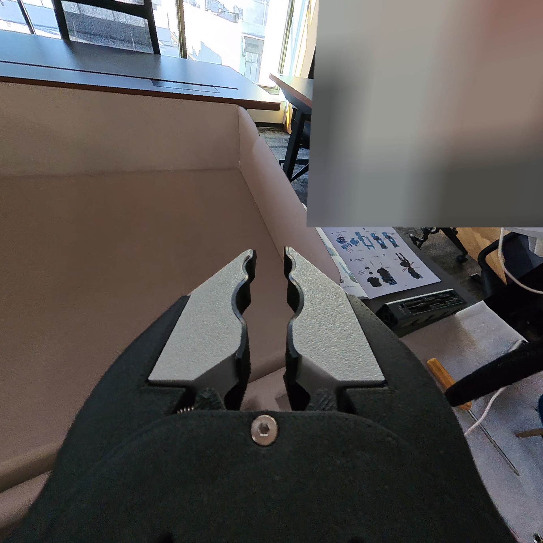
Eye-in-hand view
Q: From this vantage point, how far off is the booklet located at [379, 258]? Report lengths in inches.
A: The depth is 20.1 in.
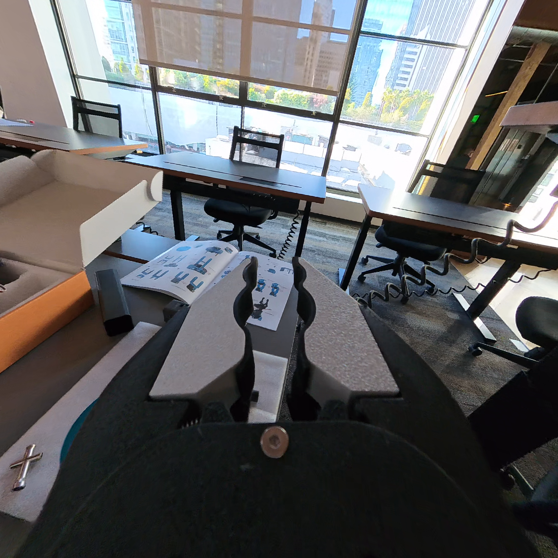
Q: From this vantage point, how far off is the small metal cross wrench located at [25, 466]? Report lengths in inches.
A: The depth is 10.7 in.
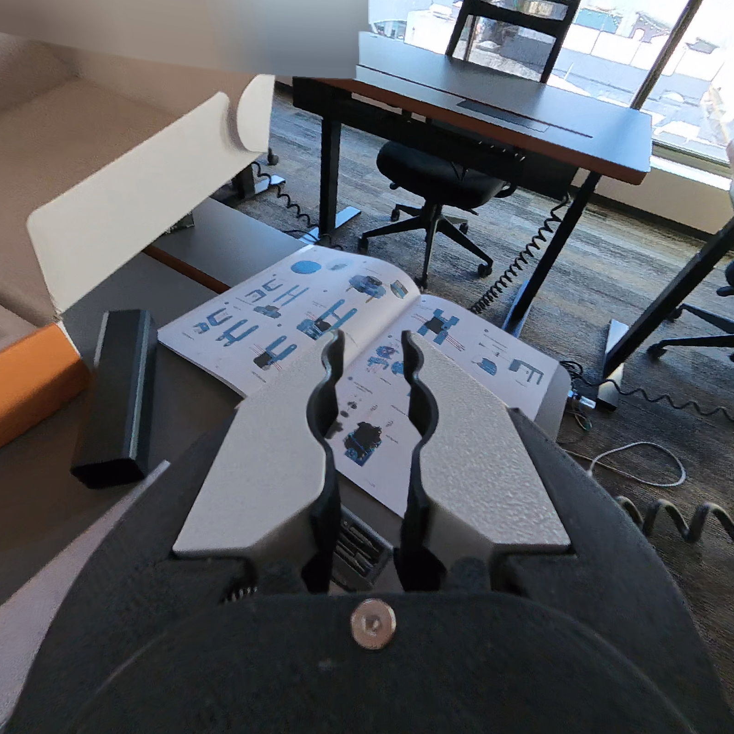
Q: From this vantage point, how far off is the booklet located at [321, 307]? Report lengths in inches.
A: The depth is 18.3 in.
